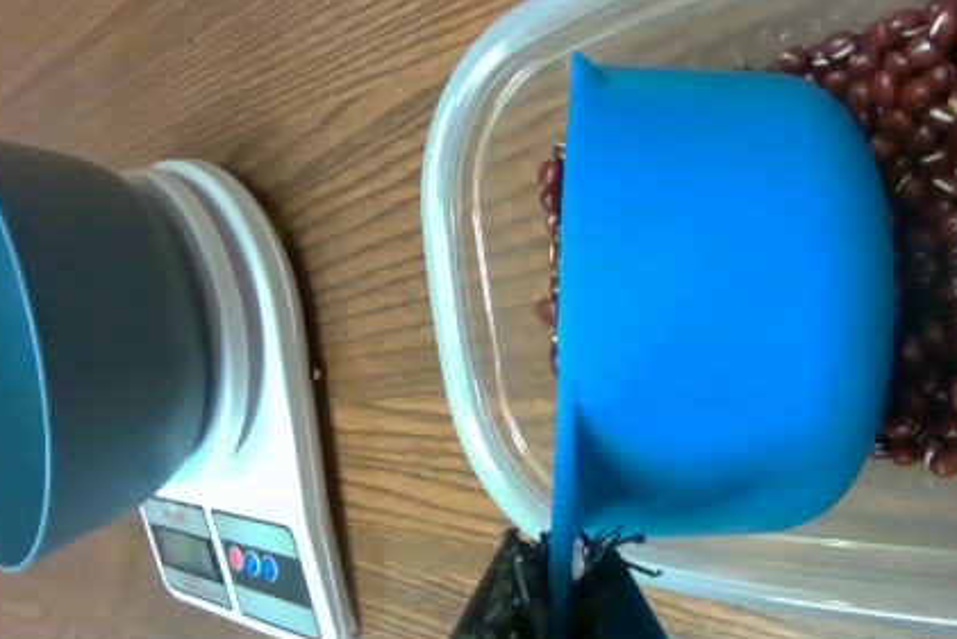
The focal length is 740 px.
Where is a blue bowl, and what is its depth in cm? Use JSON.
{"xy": [51, 317], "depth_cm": 22.9}
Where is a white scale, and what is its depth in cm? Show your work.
Location: (237, 521)
Edges: (178, 162), (259, 630)
Apparent span = √((259 - 178)² + (630 - 162)²) = 475 px
Actual span ≈ 21.7 cm
Distance = focal length × actual span / apparent span = 740 × 21.7 / 475 = 33.8 cm
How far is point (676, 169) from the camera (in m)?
0.10
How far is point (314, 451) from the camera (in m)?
0.31
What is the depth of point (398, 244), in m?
0.28
